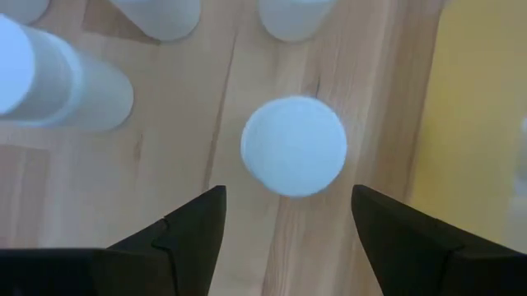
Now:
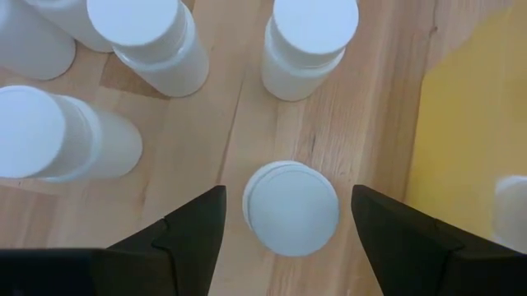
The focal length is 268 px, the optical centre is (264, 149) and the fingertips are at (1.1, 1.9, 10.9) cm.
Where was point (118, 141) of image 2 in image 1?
[105, 87]
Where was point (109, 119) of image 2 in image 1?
[96, 65]
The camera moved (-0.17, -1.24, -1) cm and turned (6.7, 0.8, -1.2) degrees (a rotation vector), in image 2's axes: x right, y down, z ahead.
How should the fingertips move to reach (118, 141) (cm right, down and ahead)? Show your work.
Match in image 1: (105, 87)
Lens distortion: small
With the camera's turn undone = (105, 87) rotated by (-6.7, -0.8, 1.2) degrees = (104, 116)
Parallax in y = 116 - 141 = -25 px
Pixels from centre = 116 - 149 = -33 px
Depth = (focal length * move down - pixels from centre * move ahead) / parallax = (268 * (-1.24) - (-33) * (-1)) / (-25) = (-332.32 - 33) / (-25) = -365.32 / (-25) = 14.6 cm
Right of the camera ~ -8.1 cm
Down from the camera ~ -0.4 cm
From the fingertips = (right, down, depth) - fingertips = (-8.1, -0.4, 14.6) - (1.1, 1.9, 10.9) = (-9.2, -2.3, 3.7) cm
Between the fingers? no
